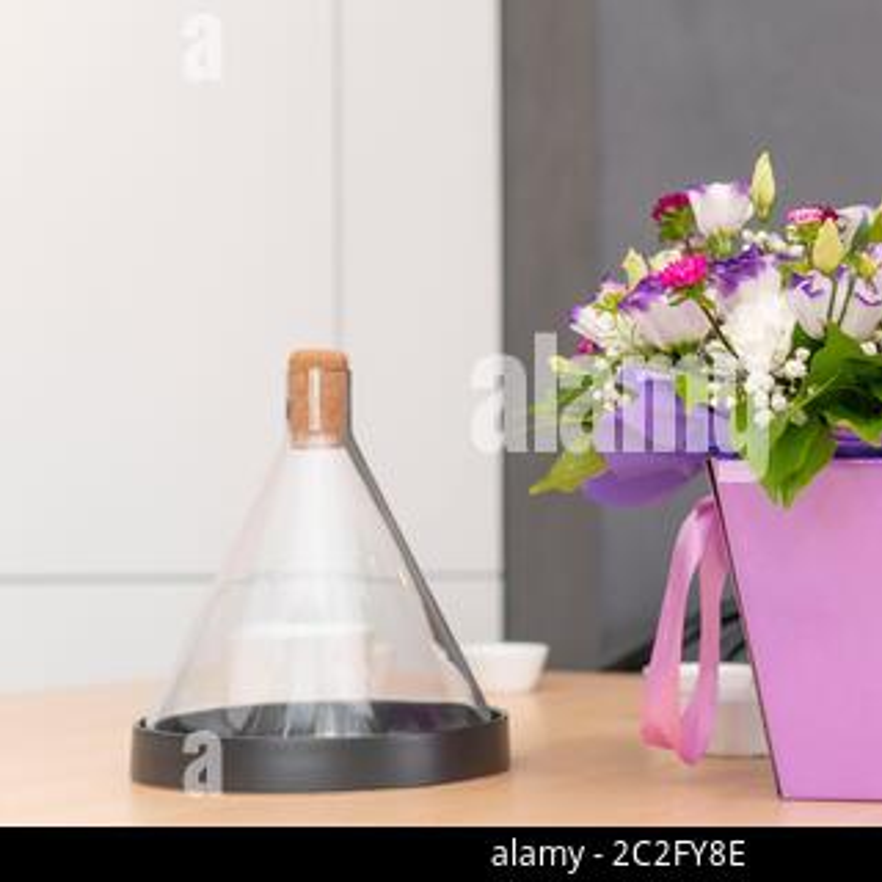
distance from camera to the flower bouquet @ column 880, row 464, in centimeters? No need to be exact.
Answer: Approx. 155 cm
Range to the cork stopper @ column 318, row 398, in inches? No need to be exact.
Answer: Approx. 67 in
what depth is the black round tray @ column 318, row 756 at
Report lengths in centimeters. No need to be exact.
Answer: Approx. 162 cm
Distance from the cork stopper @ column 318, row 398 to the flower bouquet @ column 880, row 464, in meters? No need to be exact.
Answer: Approx. 0.36 m
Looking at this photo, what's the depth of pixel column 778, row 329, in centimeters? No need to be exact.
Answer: Approx. 152 cm
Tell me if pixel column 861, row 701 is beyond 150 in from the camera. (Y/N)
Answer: N
